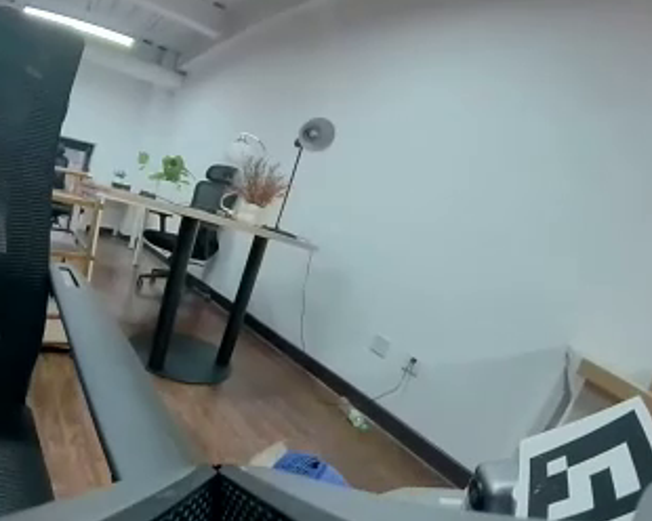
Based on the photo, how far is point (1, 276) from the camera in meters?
0.210

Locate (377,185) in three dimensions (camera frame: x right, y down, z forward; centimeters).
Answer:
(29.6, -41.9, 188.9)

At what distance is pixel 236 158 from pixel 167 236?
4.428 ft

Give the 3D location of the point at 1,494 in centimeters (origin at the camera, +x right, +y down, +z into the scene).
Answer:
(-29.3, 22.5, 14.3)

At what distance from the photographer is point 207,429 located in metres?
0.992

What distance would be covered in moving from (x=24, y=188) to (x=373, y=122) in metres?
1.973

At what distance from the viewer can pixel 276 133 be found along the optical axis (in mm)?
2480

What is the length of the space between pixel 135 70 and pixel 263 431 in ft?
14.943

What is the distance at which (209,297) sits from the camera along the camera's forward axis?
2702 mm

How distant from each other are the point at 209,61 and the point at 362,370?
12.222 ft

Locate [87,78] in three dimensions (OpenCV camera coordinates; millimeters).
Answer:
(-3006, -2721, 3353)

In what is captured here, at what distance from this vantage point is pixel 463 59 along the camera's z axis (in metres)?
1.658

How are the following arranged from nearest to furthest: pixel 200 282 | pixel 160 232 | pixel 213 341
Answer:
1. pixel 213 341
2. pixel 160 232
3. pixel 200 282

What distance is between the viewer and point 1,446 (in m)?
0.186

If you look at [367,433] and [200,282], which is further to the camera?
[200,282]

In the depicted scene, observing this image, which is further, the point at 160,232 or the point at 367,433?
the point at 160,232

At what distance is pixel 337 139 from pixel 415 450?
1.836 metres

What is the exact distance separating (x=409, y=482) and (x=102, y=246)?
377.0cm

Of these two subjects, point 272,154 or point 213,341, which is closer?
point 213,341

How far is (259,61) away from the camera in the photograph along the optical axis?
275.8 centimetres

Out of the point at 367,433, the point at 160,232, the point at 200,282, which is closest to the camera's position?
the point at 367,433

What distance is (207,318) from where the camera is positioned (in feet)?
7.137

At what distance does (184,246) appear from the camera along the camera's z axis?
1.212 metres
